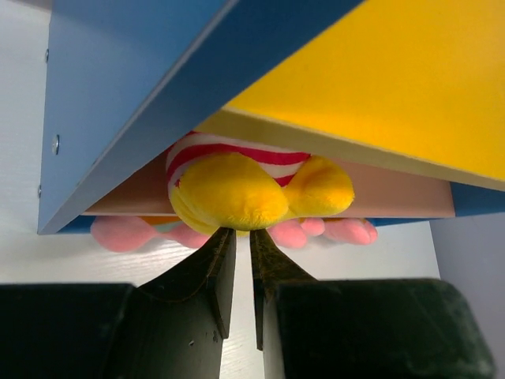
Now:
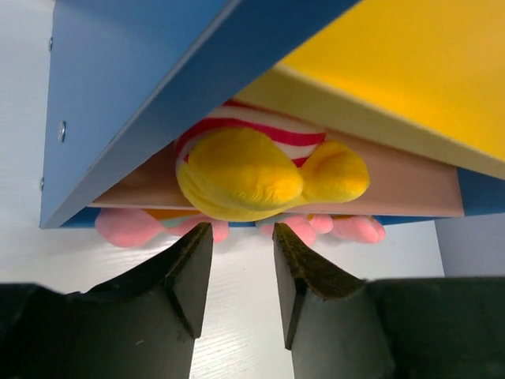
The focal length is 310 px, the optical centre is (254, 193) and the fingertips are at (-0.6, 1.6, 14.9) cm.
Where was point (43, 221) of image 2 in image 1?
[40, 227]
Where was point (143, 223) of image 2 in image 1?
[137, 228]
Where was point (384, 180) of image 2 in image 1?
[374, 185]
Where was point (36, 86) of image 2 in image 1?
[33, 96]
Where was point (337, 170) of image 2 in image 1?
[322, 187]
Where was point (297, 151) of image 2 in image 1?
[283, 170]
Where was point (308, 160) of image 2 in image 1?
[295, 178]
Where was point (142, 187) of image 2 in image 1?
[133, 197]
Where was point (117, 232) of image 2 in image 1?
[112, 238]
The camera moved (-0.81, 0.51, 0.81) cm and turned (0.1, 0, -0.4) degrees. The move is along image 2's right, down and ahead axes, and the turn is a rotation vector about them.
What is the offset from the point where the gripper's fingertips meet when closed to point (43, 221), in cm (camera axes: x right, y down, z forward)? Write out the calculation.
In image 1: (40, 227)
Lens distortion: small
Corrected for the turn = (40, 227) rotated by (-0.1, 0, 0.4) degrees = (40, 226)
Disparity in y = 226 - 221 = 5 px, too small to triangulate
Depth ~ 22.4 cm
Right of the camera ~ -15.5 cm
Down from the camera ~ 2.0 cm
Offset = (right, down, depth) - fingertips = (-15.5, 2.0, 22.4) - (-0.6, 1.6, 14.9) = (-14.9, 0.4, 7.5) cm
Between the fingers? no
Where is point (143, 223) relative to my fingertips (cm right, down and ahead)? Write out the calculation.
In image 1: (137, 228)
Lens distortion: small
Corrected for the turn = (137, 228) rotated by (-0.1, 0, 0.4) degrees = (137, 228)
Disparity in x = 137 - 143 = -6 px, too small to triangulate
Depth ~ 23.2 cm
Right of the camera = (x - centre x) * depth / focal length = (143 - 254) * 23.2 / 310 = -8.3 cm
Down from the camera = (y - centre y) * depth / focal length = (223 - 193) * 23.2 / 310 = 2.2 cm
Offset = (right, down, depth) - fingertips = (-8.3, 2.2, 23.2) - (-0.6, 1.6, 14.9) = (-7.7, 0.6, 8.3) cm
Between the fingers? no
